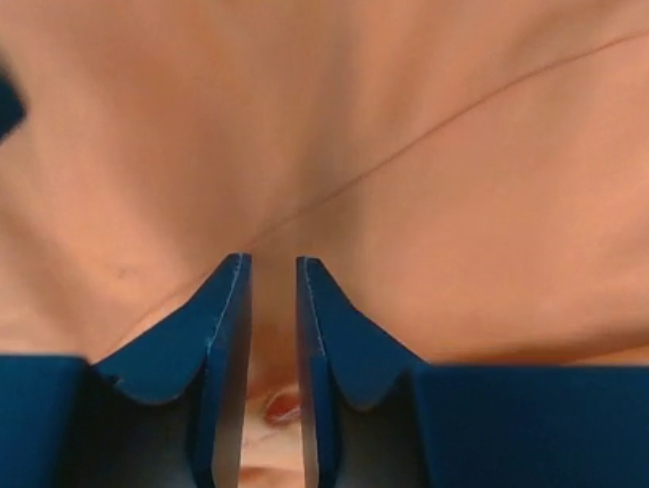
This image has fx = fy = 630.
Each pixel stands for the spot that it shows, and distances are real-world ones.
The direct distance between the spot at x=576, y=299 and the spot at x=255, y=58 works out to 4 inches.
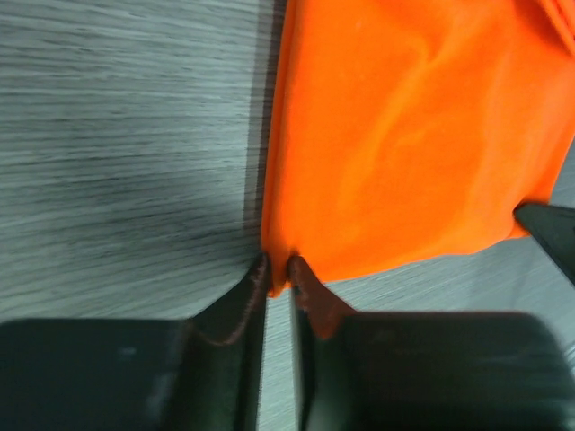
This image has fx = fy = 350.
The direct distance between the spot at x=223, y=260 and the spot at x=291, y=252 works out to 1 inch.
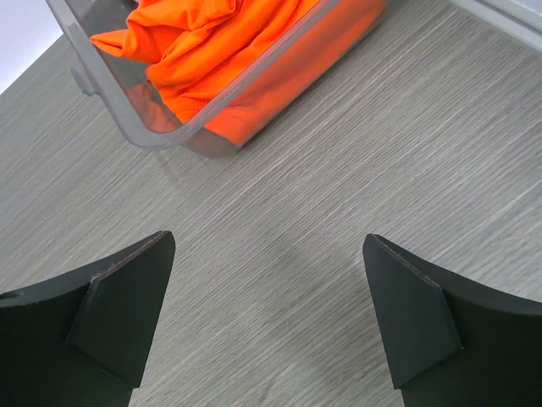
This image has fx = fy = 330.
The direct distance between the spot at x=272, y=143 and the spot at x=416, y=181 works out to 5 inches.
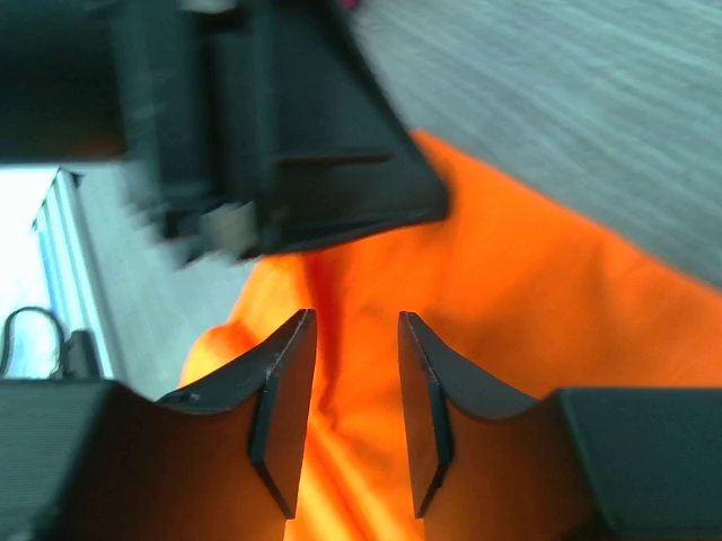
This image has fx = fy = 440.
The direct distance between the spot at x=456, y=291 and the spot at x=58, y=216 works out to 18 inches.
